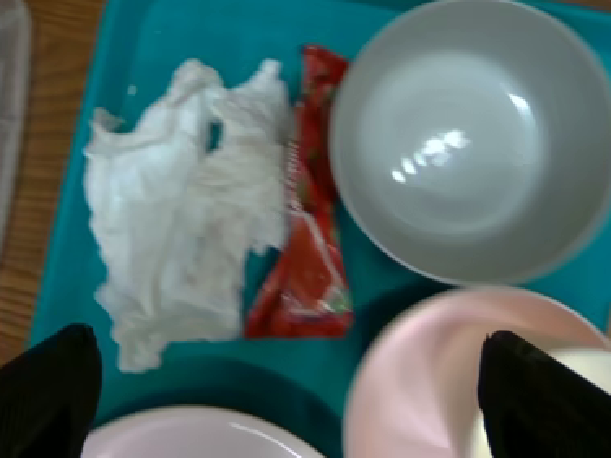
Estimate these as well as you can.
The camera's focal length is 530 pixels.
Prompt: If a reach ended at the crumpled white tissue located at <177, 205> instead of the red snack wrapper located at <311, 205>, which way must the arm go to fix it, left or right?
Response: Right.

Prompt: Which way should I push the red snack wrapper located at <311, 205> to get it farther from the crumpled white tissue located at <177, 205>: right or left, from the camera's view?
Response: Right.

